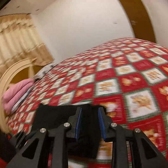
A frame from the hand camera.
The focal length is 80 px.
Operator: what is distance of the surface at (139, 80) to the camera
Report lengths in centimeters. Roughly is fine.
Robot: It's about 23 cm away.
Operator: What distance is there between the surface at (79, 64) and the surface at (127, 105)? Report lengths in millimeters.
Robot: Looks like 621 mm.
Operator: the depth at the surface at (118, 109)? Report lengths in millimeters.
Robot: Roughly 192 mm from the viewpoint.
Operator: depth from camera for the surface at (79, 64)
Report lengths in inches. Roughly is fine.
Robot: Close to 29 in.
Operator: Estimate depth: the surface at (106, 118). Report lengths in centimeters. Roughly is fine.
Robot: It's 8 cm away.
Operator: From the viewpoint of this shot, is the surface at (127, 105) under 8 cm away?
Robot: no
